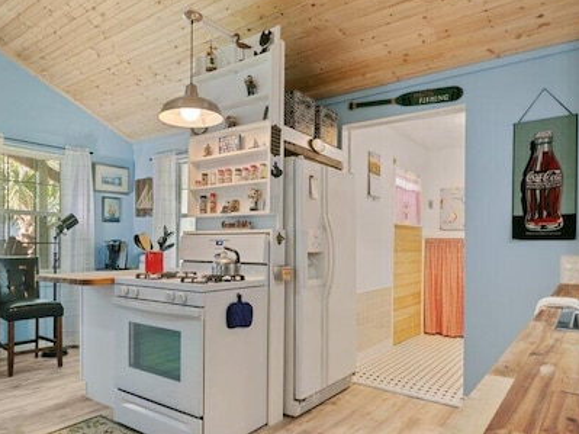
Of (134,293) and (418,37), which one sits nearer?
(134,293)

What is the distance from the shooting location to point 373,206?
4.59 metres

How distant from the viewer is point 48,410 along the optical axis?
275 cm

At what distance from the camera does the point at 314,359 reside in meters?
2.96

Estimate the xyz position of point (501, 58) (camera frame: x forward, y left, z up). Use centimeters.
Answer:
(320, -143, 107)

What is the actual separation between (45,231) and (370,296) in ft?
11.6

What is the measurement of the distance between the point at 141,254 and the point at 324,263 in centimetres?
295

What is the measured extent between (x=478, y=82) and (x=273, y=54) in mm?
1495

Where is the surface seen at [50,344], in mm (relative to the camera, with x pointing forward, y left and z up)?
(4275, 2547, -1354)

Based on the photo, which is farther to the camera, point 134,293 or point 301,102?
point 301,102

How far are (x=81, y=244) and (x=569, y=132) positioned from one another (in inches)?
176

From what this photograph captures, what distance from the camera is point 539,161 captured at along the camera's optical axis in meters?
3.05

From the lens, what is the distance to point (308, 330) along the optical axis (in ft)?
9.54

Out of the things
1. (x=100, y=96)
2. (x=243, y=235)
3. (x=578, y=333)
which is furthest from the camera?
(x=100, y=96)

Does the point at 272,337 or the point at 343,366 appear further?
the point at 343,366

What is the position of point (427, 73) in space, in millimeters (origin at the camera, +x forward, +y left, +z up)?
(3437, -1013, 1068)

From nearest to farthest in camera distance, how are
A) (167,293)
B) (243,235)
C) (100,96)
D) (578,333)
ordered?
(578,333)
(167,293)
(243,235)
(100,96)

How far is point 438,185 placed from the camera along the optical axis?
6.03m

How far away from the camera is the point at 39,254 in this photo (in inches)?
175

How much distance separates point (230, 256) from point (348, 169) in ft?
5.59

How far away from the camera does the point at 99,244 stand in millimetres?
4894

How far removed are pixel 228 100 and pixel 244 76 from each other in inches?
8.0

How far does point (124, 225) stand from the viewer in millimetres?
5195
